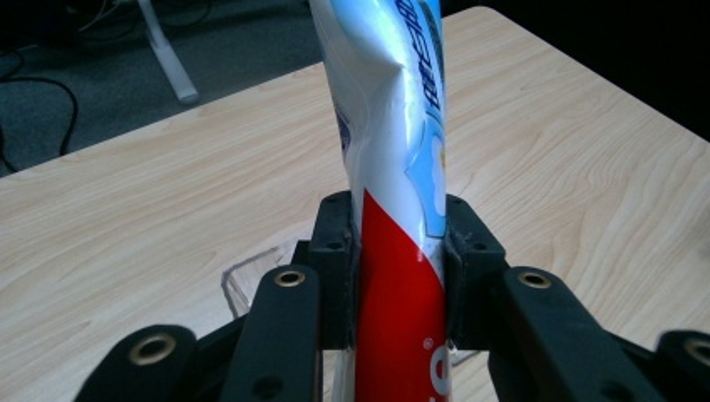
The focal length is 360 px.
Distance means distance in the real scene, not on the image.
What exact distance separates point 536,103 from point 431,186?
16.55 inches

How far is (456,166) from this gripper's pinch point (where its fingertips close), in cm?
27.7

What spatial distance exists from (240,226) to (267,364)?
10.84 inches

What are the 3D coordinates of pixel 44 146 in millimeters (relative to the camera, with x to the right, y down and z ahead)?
(-969, -169, 1126)

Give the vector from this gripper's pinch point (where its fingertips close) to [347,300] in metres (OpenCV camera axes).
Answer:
(-0.012, 0.015, -0.033)

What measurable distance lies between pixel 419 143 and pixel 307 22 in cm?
171.7

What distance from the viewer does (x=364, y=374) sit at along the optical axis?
3.03 inches

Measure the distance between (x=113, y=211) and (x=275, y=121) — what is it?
0.17 metres

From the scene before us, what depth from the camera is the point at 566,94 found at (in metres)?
0.45

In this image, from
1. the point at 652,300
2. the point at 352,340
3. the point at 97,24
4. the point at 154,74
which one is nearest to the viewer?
the point at 352,340

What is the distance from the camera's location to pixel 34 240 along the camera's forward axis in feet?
0.96

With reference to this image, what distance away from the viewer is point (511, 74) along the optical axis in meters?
0.46

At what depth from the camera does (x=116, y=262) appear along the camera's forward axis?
28.8cm

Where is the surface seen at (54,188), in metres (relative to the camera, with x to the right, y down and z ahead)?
(-0.267, -0.011, 0.321)

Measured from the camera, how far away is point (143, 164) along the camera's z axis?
34.2cm

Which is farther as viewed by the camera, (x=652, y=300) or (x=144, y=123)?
(x=144, y=123)

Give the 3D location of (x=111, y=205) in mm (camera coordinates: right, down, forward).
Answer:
(-212, 4, 316)

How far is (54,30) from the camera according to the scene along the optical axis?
116.1 cm

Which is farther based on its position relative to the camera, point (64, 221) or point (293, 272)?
point (64, 221)

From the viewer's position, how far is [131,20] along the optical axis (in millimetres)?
1515

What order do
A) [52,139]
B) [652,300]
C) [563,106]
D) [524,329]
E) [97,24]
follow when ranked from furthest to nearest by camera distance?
[97,24] > [52,139] > [563,106] > [652,300] > [524,329]

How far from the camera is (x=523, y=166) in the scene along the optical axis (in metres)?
0.38

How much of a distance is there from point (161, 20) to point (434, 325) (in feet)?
6.04

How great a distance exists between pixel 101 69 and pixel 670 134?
1.65m

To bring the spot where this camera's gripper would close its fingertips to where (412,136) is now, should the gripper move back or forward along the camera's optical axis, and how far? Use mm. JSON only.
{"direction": "back", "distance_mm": 27}

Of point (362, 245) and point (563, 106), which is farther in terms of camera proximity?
point (563, 106)

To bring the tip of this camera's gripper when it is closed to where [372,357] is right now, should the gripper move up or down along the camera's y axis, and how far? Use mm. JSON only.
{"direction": "down", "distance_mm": 27}
